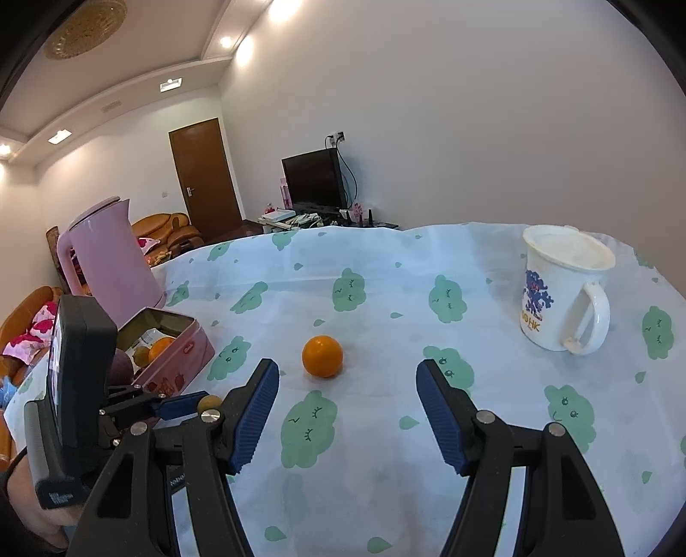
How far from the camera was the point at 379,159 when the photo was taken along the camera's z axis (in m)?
1.448

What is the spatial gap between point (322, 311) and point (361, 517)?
9.01 inches

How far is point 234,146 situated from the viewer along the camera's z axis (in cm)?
325.6

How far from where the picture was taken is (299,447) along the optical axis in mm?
166

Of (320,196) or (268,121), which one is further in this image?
(268,121)

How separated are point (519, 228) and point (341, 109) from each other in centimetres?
167.3

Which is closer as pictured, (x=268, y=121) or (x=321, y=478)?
(x=321, y=478)

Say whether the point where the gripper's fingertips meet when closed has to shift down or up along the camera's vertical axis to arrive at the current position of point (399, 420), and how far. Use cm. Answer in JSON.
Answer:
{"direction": "down", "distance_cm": 5.5}

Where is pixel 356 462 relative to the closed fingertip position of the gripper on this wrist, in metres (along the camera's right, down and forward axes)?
(0.005, 0.075, 0.022)

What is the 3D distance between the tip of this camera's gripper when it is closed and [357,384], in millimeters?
91

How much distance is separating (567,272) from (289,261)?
34.1 cm

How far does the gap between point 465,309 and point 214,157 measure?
4570mm

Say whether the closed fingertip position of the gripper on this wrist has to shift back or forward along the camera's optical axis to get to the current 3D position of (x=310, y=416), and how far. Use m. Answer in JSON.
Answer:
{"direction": "forward", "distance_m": 0.060}

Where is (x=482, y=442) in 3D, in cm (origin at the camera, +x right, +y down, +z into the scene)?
(4.1, 4.4, 6.3)

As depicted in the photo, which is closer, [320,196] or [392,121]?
[392,121]

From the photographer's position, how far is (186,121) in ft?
9.689

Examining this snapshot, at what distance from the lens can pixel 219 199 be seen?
3.802m

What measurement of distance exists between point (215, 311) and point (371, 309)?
230 millimetres

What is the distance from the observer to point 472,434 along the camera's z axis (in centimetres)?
6.6

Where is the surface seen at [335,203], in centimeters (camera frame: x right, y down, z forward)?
(-7.4, -64.2, 176.8)

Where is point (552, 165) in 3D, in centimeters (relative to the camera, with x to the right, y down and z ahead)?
(82.2, -52.0, 71.5)

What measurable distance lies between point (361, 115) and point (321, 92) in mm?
472

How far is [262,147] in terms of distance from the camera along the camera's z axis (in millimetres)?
2562

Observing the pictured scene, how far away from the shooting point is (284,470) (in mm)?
150

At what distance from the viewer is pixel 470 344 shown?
0.736 ft

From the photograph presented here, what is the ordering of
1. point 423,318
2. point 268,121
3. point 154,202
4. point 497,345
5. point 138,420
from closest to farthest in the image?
1. point 138,420
2. point 497,345
3. point 423,318
4. point 268,121
5. point 154,202

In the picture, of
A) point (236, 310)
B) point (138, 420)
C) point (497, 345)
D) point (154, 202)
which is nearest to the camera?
point (138, 420)
